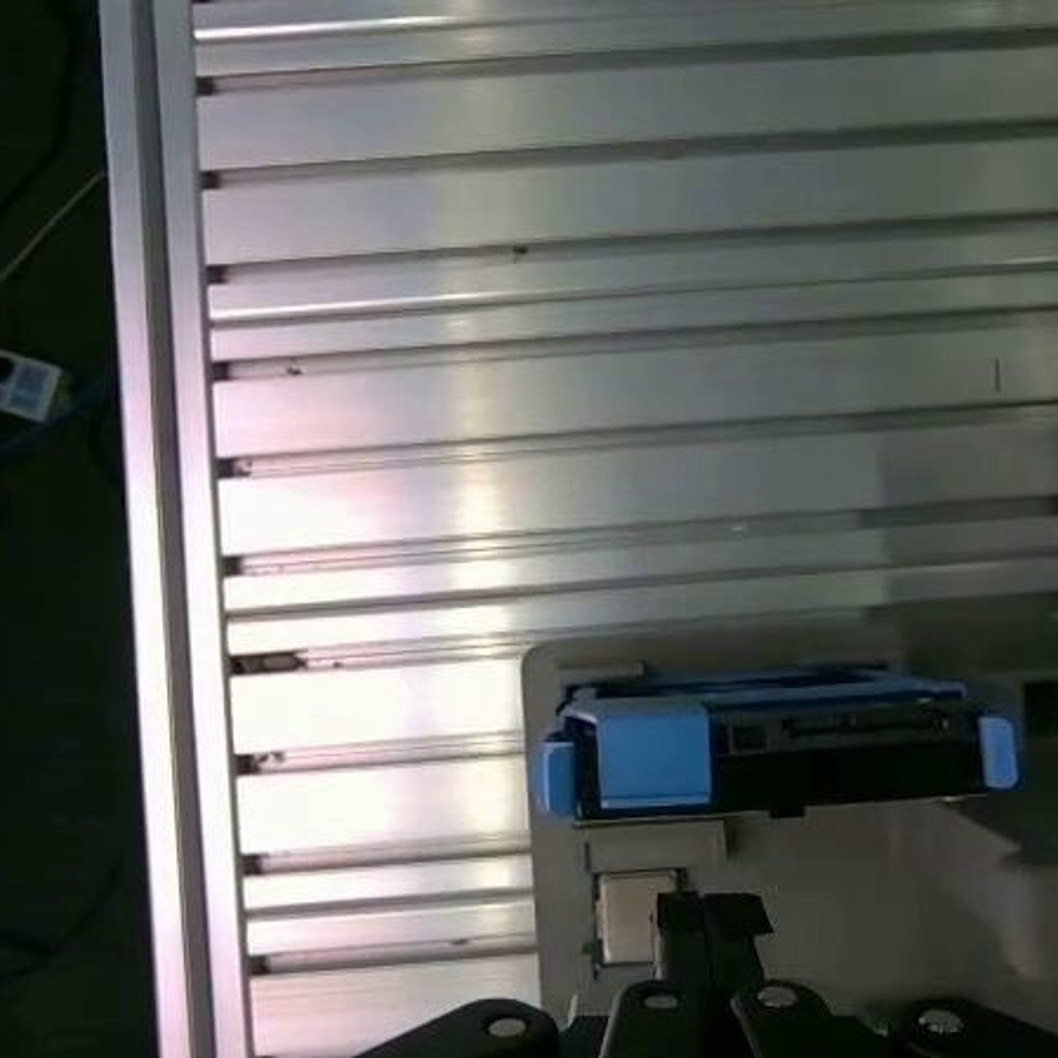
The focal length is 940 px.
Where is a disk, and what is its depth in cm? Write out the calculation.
Pixel: (781, 741)
Opposite edges: (539, 753), (1017, 731)
Apparent size = sqrt((1017 - 539)^2 + (753 - 731)^2) = 479 px
Actual size: about 11.0 cm
Depth = focal length * actual size / apparent size = 940 * 11.0 / 479 = 21.6 cm
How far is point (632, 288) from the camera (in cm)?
38.7
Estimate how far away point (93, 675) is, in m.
1.19
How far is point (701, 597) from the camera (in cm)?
38.1
